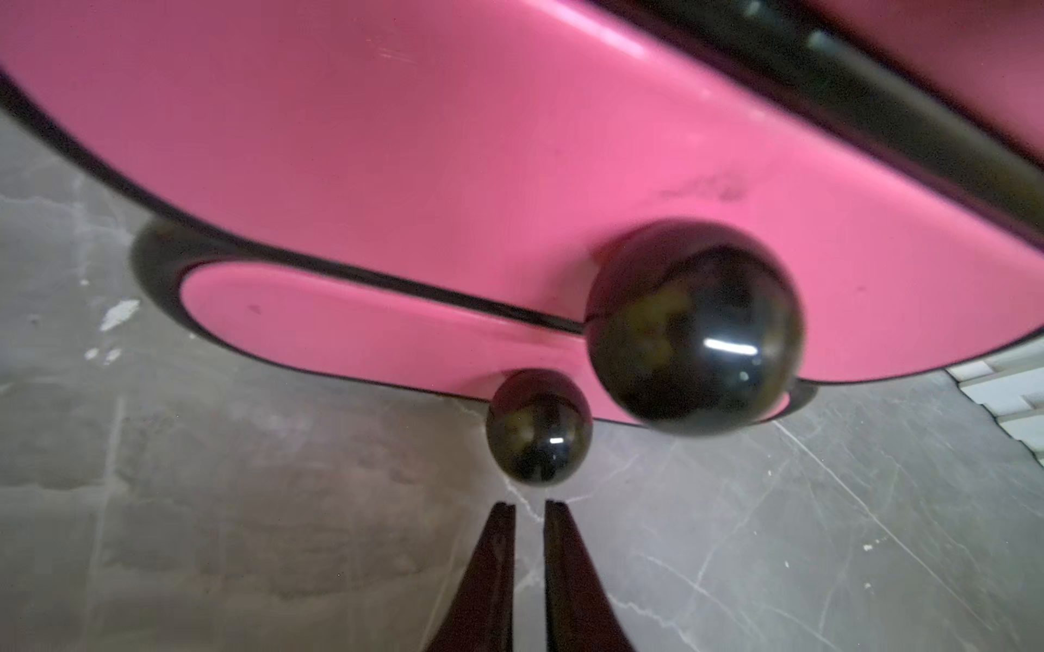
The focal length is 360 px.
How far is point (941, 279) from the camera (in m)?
0.065
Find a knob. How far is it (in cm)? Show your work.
Position in the image: (538, 419)
Edge pixels: (486, 419), (591, 435)
Size in pixels = sqrt((591 - 486)^2 + (435 - 419)^2) = 106 px
True size ≈ 2.9 cm
Distance = focal length * true size / size in pixels = 360 * 2.9 / 106 = 9.8 cm
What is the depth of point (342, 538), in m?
0.104
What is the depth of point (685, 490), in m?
0.153
